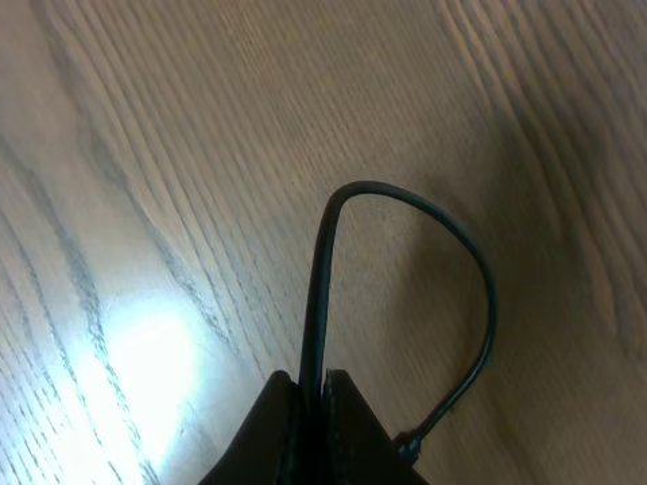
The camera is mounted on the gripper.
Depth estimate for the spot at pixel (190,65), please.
0.232 m

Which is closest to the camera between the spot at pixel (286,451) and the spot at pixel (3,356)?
The spot at pixel (286,451)

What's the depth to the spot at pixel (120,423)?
0.224 m

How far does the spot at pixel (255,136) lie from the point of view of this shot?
0.232 m

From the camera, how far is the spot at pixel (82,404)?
0.223 m

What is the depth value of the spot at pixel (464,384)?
0.231 m

